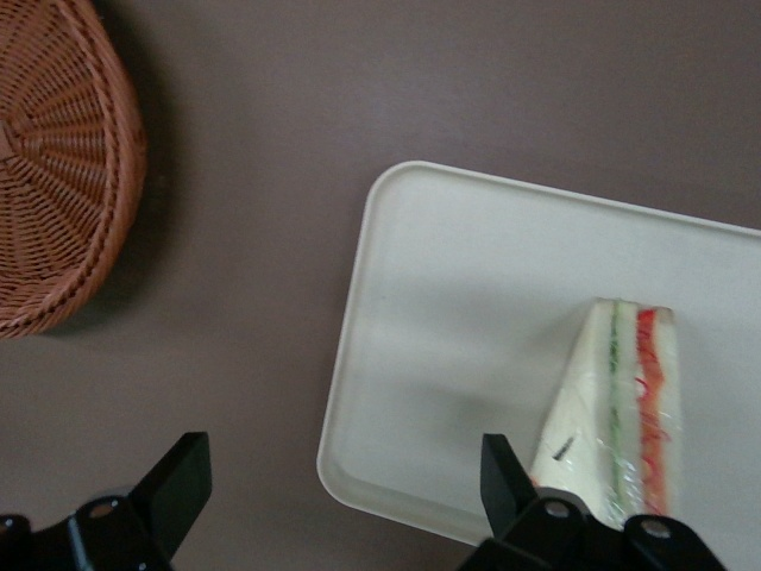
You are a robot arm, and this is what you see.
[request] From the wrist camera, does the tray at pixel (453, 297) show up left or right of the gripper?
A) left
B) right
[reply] B) right
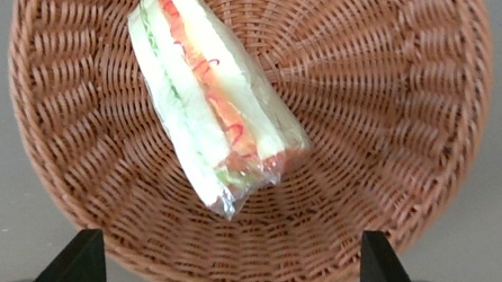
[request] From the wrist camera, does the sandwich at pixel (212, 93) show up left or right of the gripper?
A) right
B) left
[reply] B) left
